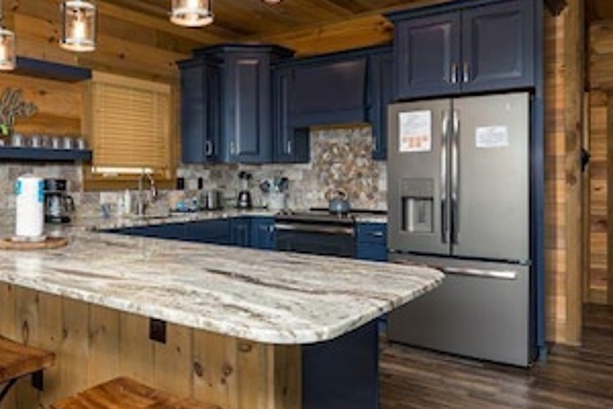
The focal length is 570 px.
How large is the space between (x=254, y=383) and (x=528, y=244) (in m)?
2.70

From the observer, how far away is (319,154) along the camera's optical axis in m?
5.49

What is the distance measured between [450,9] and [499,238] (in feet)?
5.09

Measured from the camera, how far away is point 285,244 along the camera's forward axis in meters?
4.85

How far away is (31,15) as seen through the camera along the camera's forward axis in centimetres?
380

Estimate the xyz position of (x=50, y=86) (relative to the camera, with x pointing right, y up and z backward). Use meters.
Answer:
(-1.90, 0.87, -3.95)

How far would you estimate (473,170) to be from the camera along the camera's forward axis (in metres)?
3.93

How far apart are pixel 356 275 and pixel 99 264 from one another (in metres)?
0.90

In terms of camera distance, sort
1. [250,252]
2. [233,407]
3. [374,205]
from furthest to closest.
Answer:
1. [374,205]
2. [250,252]
3. [233,407]

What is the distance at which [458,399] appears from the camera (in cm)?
332

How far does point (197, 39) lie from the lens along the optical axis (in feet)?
17.6

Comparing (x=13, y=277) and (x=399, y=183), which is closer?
(x=13, y=277)

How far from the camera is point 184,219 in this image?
4379mm

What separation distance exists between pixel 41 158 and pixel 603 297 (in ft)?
17.1

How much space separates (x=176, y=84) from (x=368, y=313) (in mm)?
4239

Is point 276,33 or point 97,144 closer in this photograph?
point 97,144

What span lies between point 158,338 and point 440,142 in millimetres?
2718

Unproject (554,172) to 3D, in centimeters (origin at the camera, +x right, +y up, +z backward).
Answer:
(174, 24, -447)

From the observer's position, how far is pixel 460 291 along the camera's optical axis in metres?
4.00

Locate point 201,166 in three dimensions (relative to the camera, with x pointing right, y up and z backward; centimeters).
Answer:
(-106, 37, -549)

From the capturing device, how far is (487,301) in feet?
12.8

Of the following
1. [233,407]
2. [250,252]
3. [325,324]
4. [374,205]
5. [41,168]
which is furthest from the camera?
[374,205]

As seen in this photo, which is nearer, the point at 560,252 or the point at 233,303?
the point at 233,303
